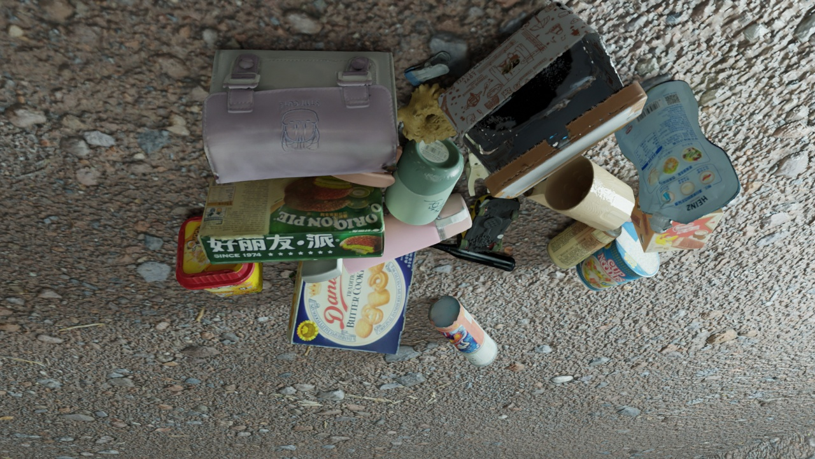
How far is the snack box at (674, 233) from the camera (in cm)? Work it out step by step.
Edge pixels: (631, 216), (718, 223)
Actual size parallel to the image plane ≈ 13.4 cm
Size in pixels = √((718 - 631)² + (223 - 216)²) = 87 px
Focal length ≈ 580 px
Depth = focal length · actual size / size in pixels = 580 · 13.4 / 87 = 89.3 cm
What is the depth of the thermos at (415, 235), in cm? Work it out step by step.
Edge pixels: (343, 259), (470, 214)
Actual size parallel to the image plane ≈ 19.8 cm
Size in pixels = √((470 - 343)² + (259 - 214)²) = 135 px
Depth = focal length · actual size / size in pixels = 580 · 19.8 / 135 = 85.1 cm
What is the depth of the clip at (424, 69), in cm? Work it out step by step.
Edge pixels: (407, 80), (451, 57)
Actual size parallel to the image plane ≈ 5.7 cm
Size in pixels = √((451 - 407)² + (80 - 57)²) = 50 px
Depth = focal length · actual size / size in pixels = 580 · 5.7 / 50 = 66.1 cm
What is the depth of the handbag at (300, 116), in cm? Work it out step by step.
Edge pixels: (202, 116), (396, 116)
Actual size parallel to the image plane ≈ 21.0 cm
Size in pixels = 396 - 202 = 194 px
Depth = focal length · actual size / size in pixels = 580 · 21.0 / 194 = 62.8 cm
